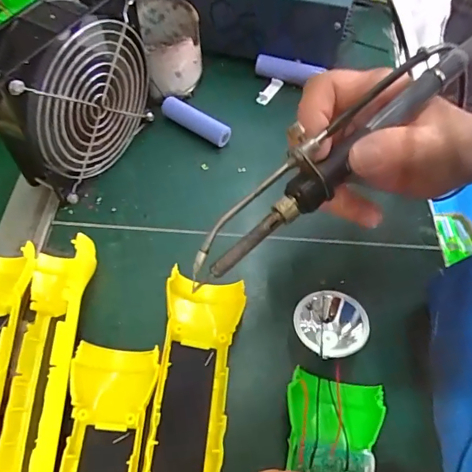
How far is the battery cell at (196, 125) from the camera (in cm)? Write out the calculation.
Edges: (162, 102), (229, 141)
Physical size ≈ 6.8 cm
Apparent size = √((229 − 162)² + (141 − 102)²) = 78 px
Focal length ≈ 410 px
Distance = focal length × physical size / apparent size = 410 × 6.8 / 78 = 35.7 cm
